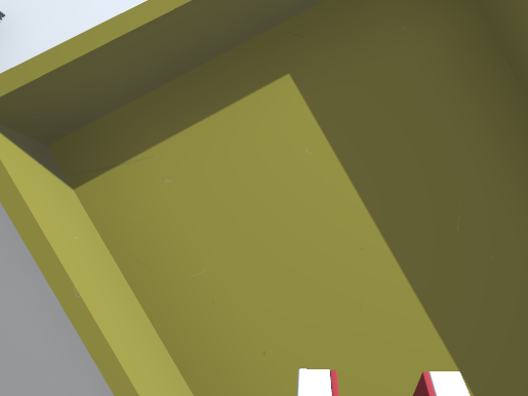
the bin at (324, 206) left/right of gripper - Left.
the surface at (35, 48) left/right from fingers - Left: 13.7 cm.
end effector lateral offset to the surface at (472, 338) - Right: 5.9 cm.
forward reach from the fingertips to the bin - 8.1 cm.
